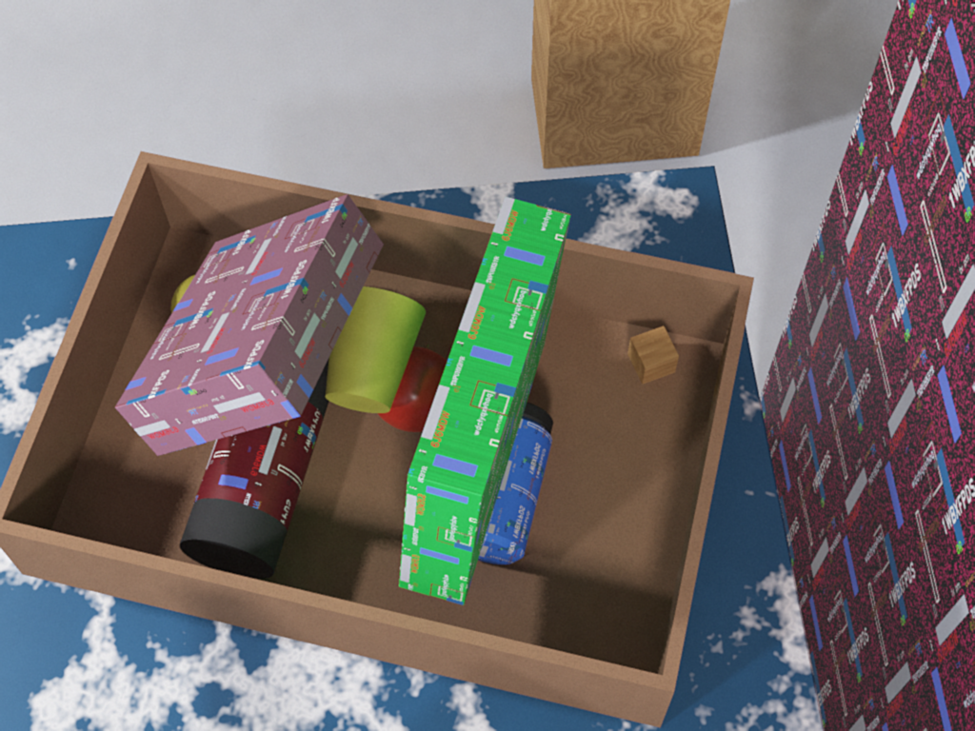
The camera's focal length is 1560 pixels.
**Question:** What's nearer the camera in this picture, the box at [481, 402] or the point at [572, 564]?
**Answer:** The box at [481, 402]

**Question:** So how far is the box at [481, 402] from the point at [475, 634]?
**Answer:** Approximately 0.7 feet

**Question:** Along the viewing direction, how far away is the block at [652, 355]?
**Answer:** Approximately 4.9 feet

